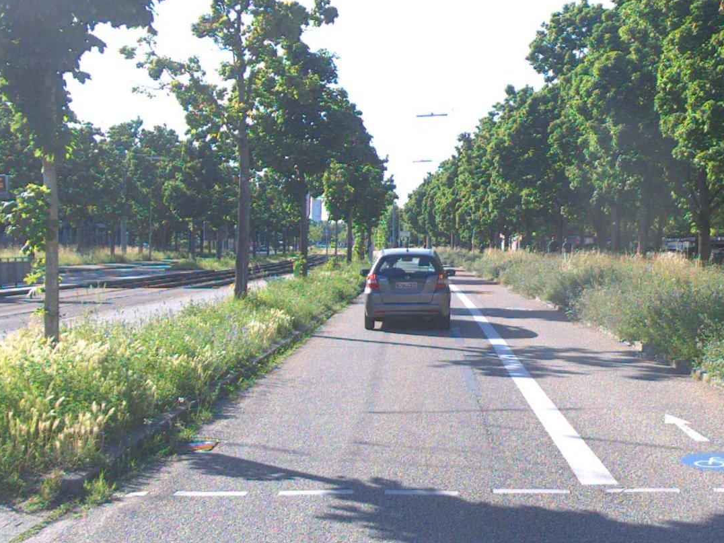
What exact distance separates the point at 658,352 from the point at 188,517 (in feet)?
32.3

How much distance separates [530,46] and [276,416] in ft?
194

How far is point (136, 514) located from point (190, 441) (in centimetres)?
239

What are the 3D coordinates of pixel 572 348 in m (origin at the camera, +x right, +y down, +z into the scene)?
(3.25, 1.13, 16.59)

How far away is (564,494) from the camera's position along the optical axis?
6.83m

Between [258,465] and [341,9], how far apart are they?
44.4 ft

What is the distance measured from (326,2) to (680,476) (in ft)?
48.4

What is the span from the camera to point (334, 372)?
14048mm

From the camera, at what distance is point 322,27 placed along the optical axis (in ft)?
67.5

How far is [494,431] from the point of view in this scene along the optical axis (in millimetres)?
9306

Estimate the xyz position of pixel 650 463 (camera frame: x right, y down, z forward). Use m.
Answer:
(2.08, 1.32, 7.72)

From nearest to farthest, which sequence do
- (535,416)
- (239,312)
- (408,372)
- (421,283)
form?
(535,416) → (408,372) → (239,312) → (421,283)

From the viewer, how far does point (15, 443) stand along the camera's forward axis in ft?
25.4

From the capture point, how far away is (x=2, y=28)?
34.2ft

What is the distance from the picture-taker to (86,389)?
8762 mm

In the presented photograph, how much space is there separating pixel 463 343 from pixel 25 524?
38.6 feet

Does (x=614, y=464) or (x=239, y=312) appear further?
(x=239, y=312)

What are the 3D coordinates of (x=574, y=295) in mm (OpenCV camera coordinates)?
(4484, 476, 22727)

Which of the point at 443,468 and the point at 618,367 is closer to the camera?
the point at 443,468

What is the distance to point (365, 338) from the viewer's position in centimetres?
1892

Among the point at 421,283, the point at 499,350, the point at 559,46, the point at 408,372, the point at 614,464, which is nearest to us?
the point at 614,464

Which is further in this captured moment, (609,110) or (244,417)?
(609,110)

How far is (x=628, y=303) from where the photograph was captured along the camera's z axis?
1752cm
